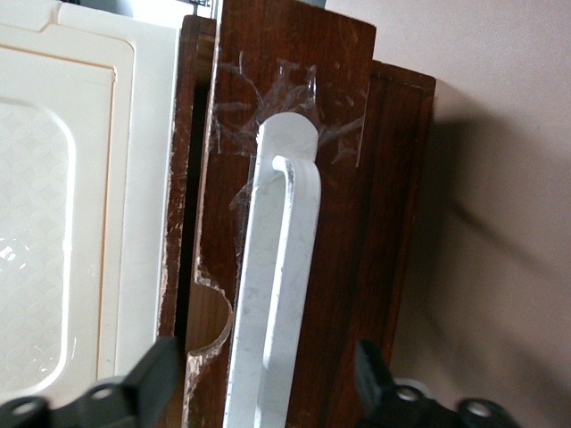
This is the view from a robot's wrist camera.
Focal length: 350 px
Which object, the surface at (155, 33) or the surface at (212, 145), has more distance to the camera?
surface at (155, 33)
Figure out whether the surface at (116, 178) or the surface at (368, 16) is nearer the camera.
surface at (116, 178)
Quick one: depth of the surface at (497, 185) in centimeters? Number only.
23.3
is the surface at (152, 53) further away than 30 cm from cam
No.
